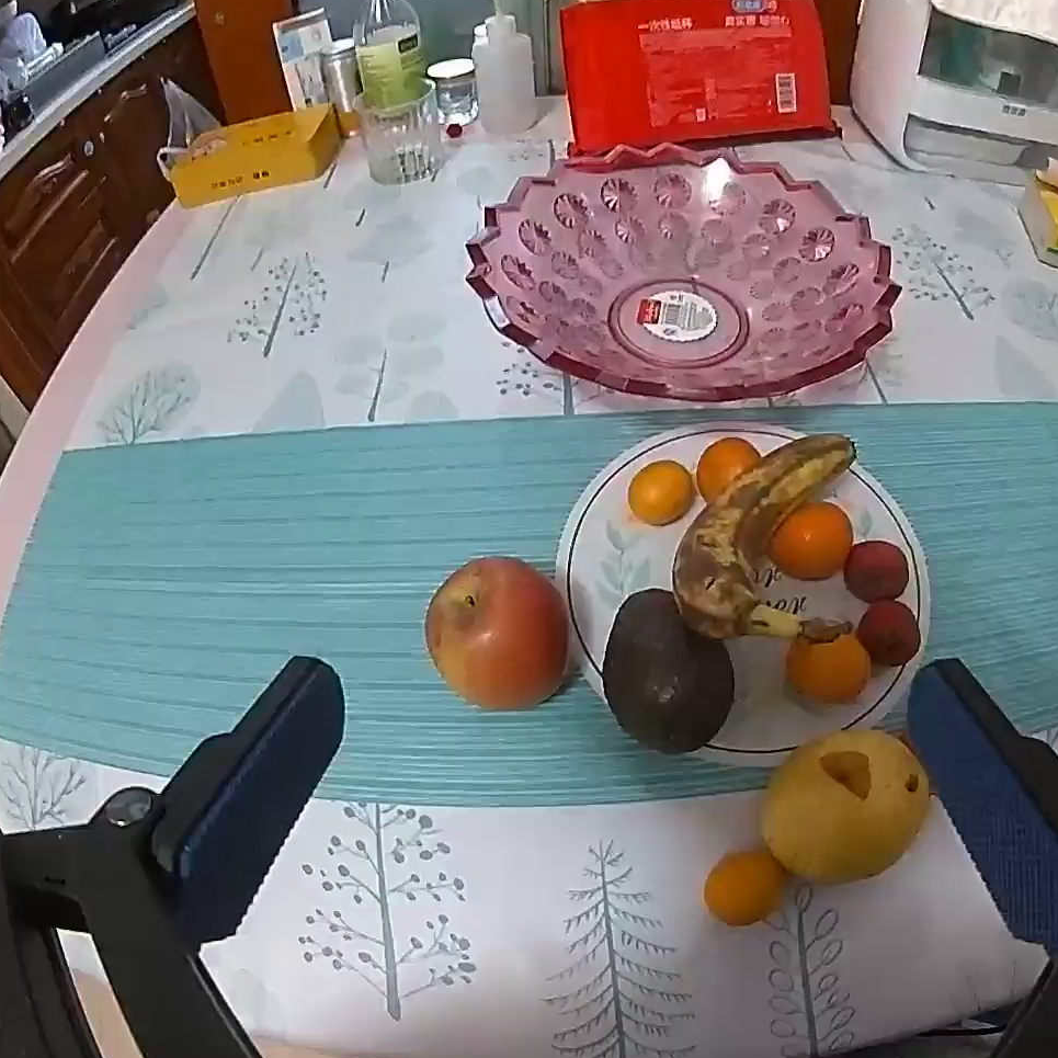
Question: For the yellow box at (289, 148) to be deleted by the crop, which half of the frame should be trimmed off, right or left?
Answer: left

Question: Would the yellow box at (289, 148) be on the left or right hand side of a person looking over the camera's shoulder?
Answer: left

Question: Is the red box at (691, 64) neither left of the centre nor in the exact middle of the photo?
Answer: yes

